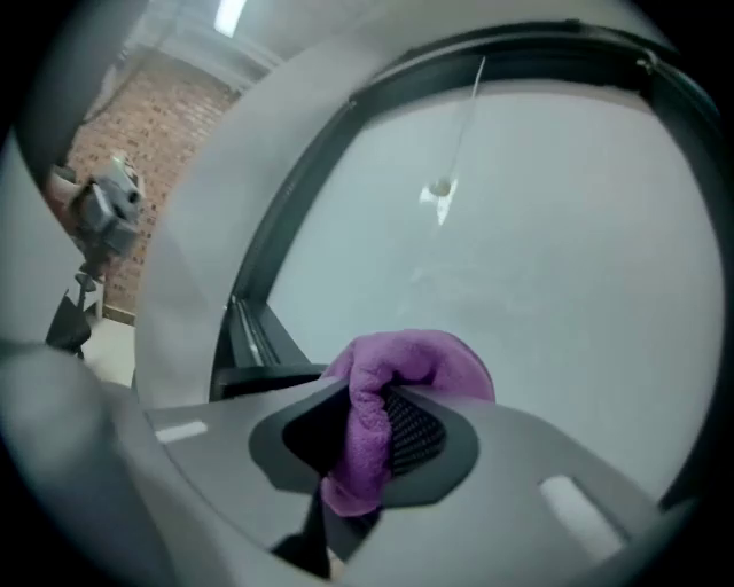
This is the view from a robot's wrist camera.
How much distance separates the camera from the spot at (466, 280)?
7.2 inches
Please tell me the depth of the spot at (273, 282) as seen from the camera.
18.9 inches
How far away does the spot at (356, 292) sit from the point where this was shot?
10.9 inches
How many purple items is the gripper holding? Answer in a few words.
Just one
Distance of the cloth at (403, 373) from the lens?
3.8 inches
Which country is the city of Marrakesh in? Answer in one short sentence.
Marrakesh is in Morocco.
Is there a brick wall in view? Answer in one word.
Yes
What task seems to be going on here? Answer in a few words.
Wiping a smooth pale surface
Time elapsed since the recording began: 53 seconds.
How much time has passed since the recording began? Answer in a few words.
53 seconds
